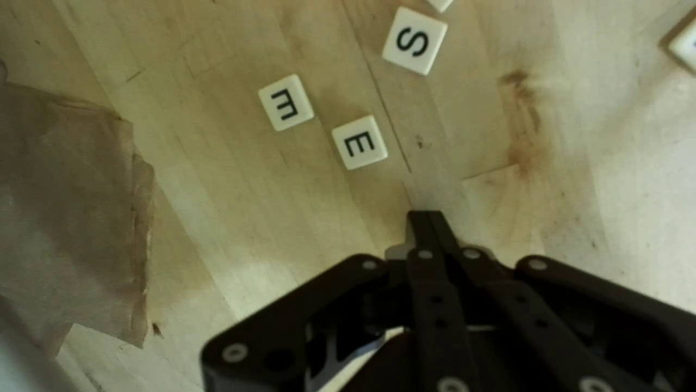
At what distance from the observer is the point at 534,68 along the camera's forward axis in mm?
143

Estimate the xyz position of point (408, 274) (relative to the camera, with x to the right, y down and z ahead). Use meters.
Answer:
(0.017, 0.022, 0.116)

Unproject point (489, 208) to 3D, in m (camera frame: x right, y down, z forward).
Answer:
(0.058, 0.004, 0.167)

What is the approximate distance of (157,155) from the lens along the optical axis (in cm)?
19.5

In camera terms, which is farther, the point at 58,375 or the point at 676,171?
the point at 58,375

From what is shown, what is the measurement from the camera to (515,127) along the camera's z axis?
152 mm

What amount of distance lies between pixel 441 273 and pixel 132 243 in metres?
0.177

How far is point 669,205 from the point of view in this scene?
15.0cm

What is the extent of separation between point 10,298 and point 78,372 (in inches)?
2.66

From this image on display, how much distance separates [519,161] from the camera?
15.7 cm

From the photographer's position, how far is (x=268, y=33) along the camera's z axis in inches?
6.29

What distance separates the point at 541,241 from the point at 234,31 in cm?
15.4

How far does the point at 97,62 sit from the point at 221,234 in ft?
0.318

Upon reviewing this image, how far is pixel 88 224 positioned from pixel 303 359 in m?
0.187

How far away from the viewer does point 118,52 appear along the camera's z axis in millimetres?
178

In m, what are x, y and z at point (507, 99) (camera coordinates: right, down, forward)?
(0.058, -0.037, 0.149)

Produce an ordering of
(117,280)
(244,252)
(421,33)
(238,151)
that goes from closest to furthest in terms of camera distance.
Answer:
1. (421,33)
2. (238,151)
3. (244,252)
4. (117,280)

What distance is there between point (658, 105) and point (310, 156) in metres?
0.131

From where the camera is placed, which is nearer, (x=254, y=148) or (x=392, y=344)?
(x=392, y=344)

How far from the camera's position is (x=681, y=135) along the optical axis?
0.141 metres

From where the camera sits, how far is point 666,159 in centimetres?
14.5

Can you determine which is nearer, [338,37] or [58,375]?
[338,37]

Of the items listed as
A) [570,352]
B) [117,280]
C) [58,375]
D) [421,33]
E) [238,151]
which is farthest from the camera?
[58,375]
